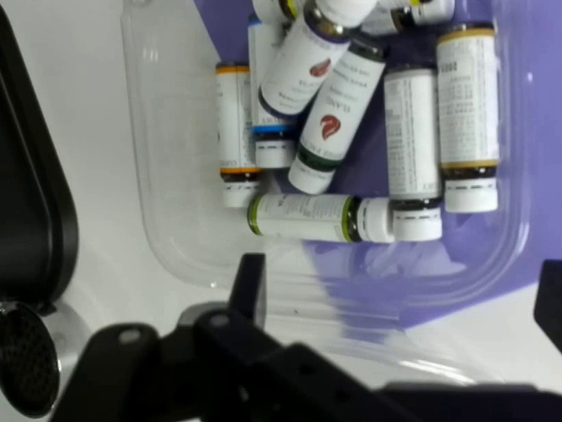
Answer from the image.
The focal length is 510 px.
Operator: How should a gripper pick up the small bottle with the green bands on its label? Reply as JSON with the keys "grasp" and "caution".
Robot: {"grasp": "close the fingers gently across the sides of the bottle's body", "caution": "avoid squeezing hard or knocking the neighbouring bottles"}
Operator: Does the camera see the lid near column 437, row 367 at a greater distance than the surface at column 8, row 338? Yes or no?
Robot: no
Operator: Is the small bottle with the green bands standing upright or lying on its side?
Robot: It is lying on its side.
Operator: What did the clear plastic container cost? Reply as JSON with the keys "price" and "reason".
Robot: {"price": null, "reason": "can't tell, as the photo doesn't show what it cost"}
